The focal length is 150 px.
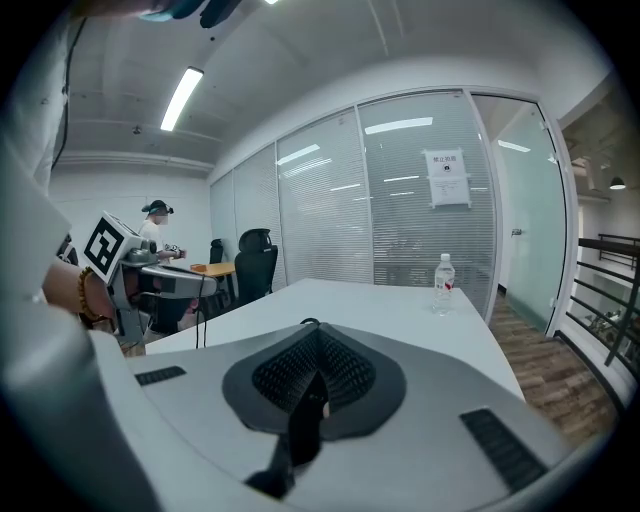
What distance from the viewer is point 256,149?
184.9 cm

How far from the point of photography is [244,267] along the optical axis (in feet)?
3.09

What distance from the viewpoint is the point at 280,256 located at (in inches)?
74.11

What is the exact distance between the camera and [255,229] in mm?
1019

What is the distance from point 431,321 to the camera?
1.414 feet

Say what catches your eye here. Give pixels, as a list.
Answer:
- clear water bottle (445, 285)

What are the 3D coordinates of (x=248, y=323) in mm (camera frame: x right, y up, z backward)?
(-278, -273, -523)

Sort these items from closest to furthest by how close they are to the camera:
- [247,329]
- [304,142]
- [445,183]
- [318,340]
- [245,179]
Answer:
[318,340]
[247,329]
[445,183]
[304,142]
[245,179]

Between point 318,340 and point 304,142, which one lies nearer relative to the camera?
point 318,340

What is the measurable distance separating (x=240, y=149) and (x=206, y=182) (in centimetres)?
140.3

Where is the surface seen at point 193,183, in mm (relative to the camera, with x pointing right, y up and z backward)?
(-2722, 1496, -2508)

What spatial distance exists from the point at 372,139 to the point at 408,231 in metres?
0.90

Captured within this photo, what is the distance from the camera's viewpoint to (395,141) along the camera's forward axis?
105.7 cm

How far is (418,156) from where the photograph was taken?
3.257ft

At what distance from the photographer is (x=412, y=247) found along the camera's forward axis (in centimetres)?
114.4

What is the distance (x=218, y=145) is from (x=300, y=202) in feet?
8.95

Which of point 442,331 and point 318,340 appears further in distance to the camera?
point 442,331

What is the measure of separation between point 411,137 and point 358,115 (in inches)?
22.24
